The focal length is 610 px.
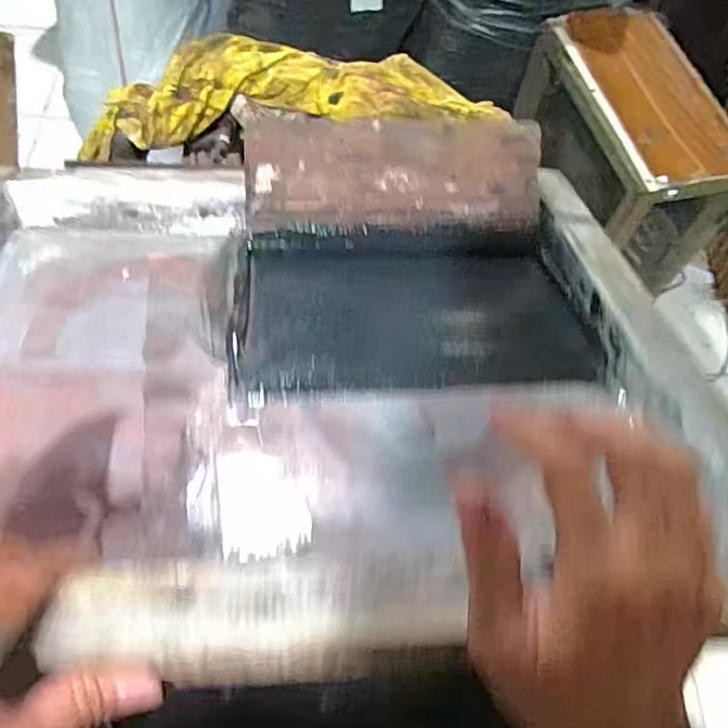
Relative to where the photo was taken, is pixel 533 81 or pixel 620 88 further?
pixel 533 81

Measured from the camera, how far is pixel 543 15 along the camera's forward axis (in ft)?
4.12

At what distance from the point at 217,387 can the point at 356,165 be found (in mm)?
252

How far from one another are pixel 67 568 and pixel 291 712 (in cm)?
31.4

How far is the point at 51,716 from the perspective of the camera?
23.5 cm

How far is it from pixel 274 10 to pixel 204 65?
0.65m

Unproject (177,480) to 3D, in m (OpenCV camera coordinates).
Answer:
(-0.112, 0.070, 0.366)

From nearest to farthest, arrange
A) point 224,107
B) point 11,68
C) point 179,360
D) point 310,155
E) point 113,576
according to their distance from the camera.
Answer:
point 113,576, point 179,360, point 310,155, point 224,107, point 11,68

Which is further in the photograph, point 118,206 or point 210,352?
point 118,206

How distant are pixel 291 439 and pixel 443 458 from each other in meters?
0.10

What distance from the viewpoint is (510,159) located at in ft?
1.85

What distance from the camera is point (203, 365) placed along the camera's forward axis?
44.2 cm

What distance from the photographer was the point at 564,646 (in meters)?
0.23

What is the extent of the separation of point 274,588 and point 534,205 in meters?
0.43

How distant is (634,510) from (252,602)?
16.5 cm

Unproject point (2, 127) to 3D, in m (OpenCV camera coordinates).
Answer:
(-1.080, -0.708, 1.822)

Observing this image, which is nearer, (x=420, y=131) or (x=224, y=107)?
(x=420, y=131)

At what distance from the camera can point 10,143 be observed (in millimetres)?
1779

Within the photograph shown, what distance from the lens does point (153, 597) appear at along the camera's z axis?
0.27m

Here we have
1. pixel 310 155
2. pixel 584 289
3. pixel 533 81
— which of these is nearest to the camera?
pixel 584 289

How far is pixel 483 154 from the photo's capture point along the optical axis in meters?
0.56

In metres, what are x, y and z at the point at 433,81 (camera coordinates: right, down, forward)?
(0.088, -0.357, 0.771)

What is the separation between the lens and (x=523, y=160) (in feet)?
1.85
